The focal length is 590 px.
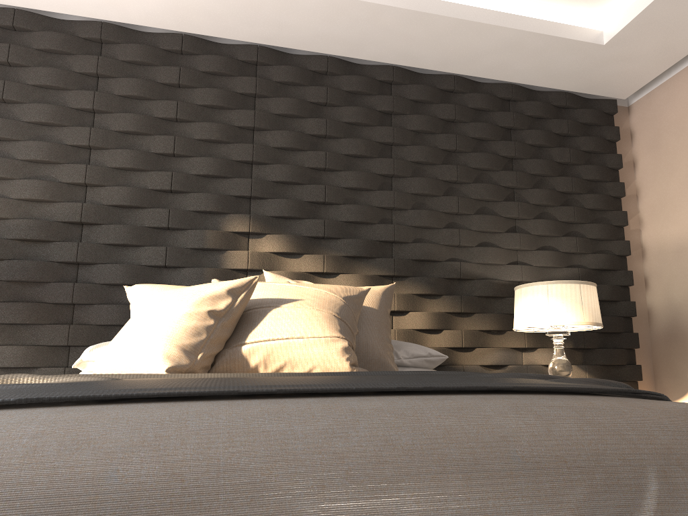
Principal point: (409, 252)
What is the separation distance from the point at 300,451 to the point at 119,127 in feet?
8.68

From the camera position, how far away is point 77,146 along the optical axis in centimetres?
298

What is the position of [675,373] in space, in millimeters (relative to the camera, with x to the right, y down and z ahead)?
(1635, 747, 3626)

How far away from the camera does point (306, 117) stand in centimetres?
338

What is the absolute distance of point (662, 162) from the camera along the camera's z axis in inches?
151

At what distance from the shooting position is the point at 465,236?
351 cm

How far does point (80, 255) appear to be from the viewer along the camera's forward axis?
2862 mm

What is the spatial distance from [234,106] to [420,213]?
1197mm

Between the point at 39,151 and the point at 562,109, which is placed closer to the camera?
the point at 39,151

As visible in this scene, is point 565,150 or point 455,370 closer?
point 455,370

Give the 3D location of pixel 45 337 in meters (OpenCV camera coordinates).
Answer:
(-1.70, 0.40, 2.76)

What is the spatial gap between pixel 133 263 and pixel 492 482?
249 cm

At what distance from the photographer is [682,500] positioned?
3.62ft

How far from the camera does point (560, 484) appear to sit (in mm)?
1045

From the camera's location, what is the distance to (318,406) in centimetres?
111

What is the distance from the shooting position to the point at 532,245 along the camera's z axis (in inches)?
144

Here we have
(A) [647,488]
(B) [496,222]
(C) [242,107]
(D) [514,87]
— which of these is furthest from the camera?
(D) [514,87]

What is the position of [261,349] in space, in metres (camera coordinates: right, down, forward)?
(-0.50, 0.33, 2.02)

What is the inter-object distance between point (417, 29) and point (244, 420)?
2709mm

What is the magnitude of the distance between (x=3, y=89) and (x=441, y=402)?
2.90 metres

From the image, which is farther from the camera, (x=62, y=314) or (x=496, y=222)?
(x=496, y=222)

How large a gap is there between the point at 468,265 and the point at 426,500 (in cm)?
256

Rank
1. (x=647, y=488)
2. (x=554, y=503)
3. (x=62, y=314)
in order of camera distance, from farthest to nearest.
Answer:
(x=62, y=314) → (x=647, y=488) → (x=554, y=503)
